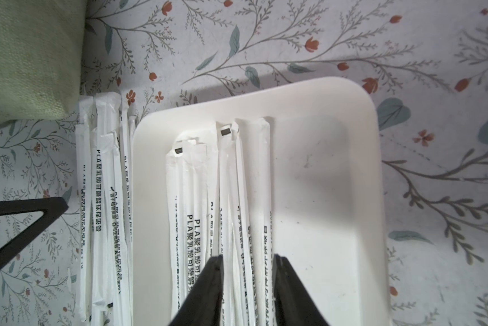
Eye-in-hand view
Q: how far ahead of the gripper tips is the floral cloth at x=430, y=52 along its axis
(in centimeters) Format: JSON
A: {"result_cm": 8.7}
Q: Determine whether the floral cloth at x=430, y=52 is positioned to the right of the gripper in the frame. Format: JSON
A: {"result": true}
